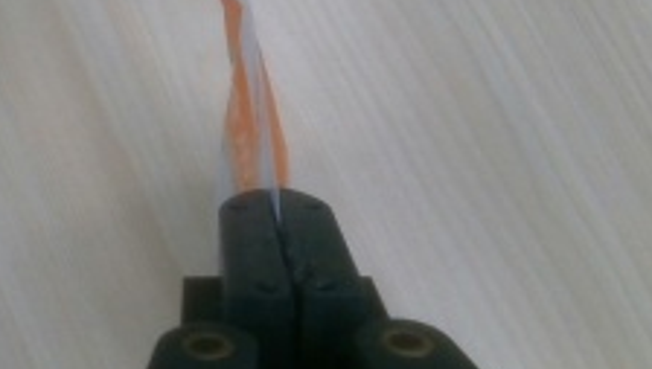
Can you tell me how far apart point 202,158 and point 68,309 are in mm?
96

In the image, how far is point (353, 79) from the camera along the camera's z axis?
0.312 metres

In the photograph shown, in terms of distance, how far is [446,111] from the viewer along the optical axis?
0.317 meters

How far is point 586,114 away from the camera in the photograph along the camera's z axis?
0.326 m

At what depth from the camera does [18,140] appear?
0.938 feet

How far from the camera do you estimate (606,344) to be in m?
0.314

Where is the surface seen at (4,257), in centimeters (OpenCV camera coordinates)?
(-15.2, 3.5, 27.9)

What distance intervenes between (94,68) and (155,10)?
0.136ft

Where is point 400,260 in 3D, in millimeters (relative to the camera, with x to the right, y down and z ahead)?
(33, 35, 305)

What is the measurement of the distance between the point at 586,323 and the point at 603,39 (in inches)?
5.34

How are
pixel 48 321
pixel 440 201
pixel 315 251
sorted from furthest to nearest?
pixel 440 201 > pixel 48 321 > pixel 315 251

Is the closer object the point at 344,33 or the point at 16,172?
the point at 16,172

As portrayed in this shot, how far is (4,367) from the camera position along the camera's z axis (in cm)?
27.3

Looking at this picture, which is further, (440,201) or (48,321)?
(440,201)

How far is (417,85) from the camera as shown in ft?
1.038

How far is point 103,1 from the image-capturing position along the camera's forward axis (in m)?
0.300

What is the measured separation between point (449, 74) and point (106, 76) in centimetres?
16.6

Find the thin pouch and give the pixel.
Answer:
(245, 97)
